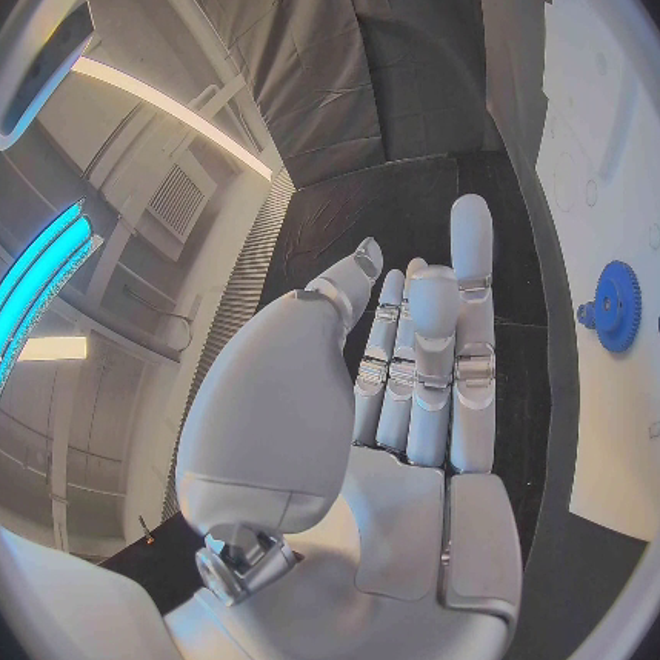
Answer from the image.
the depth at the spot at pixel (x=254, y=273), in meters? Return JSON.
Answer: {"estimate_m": 1.331}
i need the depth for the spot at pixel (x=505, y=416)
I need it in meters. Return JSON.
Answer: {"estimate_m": 0.524}
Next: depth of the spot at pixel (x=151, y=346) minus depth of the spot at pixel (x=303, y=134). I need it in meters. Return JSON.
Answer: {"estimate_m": 0.261}
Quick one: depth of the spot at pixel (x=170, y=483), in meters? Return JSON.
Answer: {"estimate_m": 1.129}
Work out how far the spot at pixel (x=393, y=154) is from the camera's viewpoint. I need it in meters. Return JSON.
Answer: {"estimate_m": 0.988}
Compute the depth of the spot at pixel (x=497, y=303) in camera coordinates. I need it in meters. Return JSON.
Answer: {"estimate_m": 0.595}
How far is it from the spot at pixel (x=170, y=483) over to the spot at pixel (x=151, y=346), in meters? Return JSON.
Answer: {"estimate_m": 0.867}
